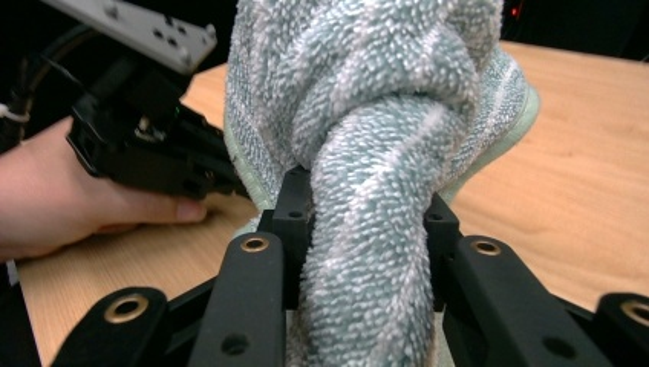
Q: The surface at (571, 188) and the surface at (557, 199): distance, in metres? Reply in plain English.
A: A string stretched from the surface at (571, 188) to the surface at (557, 199) would measure 0.019 m.
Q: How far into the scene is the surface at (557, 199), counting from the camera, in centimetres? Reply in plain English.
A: Measured from the camera, the surface at (557, 199) is 23.5 cm away.
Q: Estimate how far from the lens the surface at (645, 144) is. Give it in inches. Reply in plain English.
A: The camera sees the surface at (645, 144) at a depth of 10.8 in.
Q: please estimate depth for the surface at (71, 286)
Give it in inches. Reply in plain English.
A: The z-distance from the camera to the surface at (71, 286) is 8.5 in.
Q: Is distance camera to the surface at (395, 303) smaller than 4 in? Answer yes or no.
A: yes
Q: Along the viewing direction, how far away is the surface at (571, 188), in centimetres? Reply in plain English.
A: The surface at (571, 188) has a depth from the camera of 24.3 cm.
